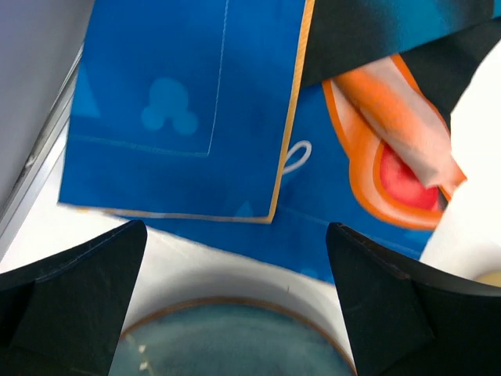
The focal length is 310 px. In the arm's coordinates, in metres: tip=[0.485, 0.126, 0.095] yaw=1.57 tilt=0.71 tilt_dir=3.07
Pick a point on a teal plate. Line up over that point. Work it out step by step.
Teal plate: at (221, 337)
Going straight down, the gripper lands at: (234, 202)
Offset right in the image ≈ -0.010 m
Offset up in the image ≈ -0.103 m
Image right, in the arm's axes = (cos(yaw), sin(yaw)) = (cos(1.57), sin(1.57)) = (0.001, 1.000)
Image up, in the arm's axes = (-sin(yaw), cos(yaw)) = (-1.000, 0.001)
Move = offset right × image right + offset up × image up = -0.010 × (0.001, 1.000) + (-0.103) × (-1.000, 0.001) = (0.103, -0.010) m
New position = tip + move = (0.485, 0.126) + (0.103, -0.010) = (0.588, 0.116) m
Length of the move = √(0.103² + (-0.010)²) = 0.103 m
Lined up already (within 0.02 m)? 0.103 ≥ 0.02, so no
